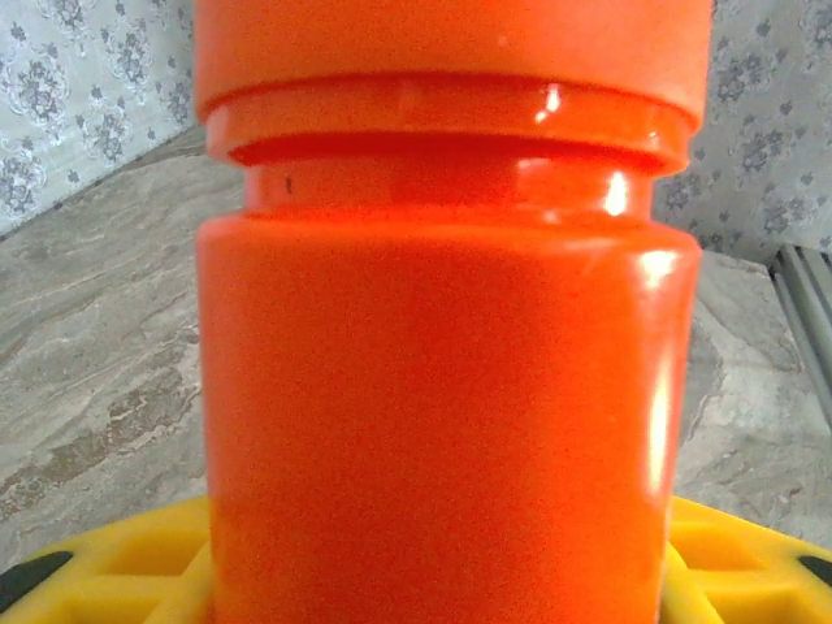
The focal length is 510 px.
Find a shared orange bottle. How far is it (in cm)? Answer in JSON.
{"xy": [446, 298], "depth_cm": 4.4}
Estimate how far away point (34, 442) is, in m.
0.308
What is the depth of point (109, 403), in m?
0.334
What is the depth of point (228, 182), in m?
0.558
